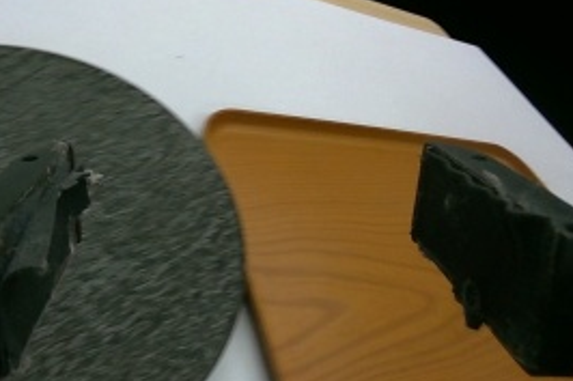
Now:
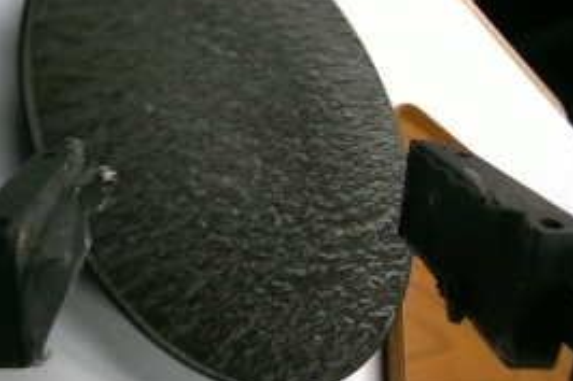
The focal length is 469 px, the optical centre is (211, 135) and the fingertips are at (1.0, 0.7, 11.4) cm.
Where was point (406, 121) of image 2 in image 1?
[228, 125]
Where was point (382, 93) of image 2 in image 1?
[175, 120]
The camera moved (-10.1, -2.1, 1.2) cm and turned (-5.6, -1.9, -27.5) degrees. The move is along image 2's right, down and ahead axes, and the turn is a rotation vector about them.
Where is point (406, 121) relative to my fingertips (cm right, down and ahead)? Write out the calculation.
In image 1: (228, 125)
Lens distortion: small
Corrected for the turn = (228, 125) rotated by (5.6, 1.9, 27.5) degrees = (257, 93)
Parallax in x = 257 - 406 = -149 px
Pixels from centre = 257 - 211 = 46 px
Depth = (focal length × move right - pixels from centre × move ahead) / parallax = (469 × (-10.1) - 46 × 1.2) / (-149) = (-4736.9 - 55.2) / (-149) = -4792.1 / (-149) = 32.2 cm
Right of the camera = (x - centre x) × depth / focal length = (406 - 211) × 32.2 / 469 = 13.4 cm
Down from the camera = (y - centre y) × depth / focal length = (121 - 135) × 32.2 / 469 = -1.0 cm
Offset = (right, down, depth) - fingertips = (13.4, -1.0, 32.2) - (1.0, 0.7, 11.4) = (12.4, -1.7, 20.8) cm
Would closing now pinch that exact spot? no
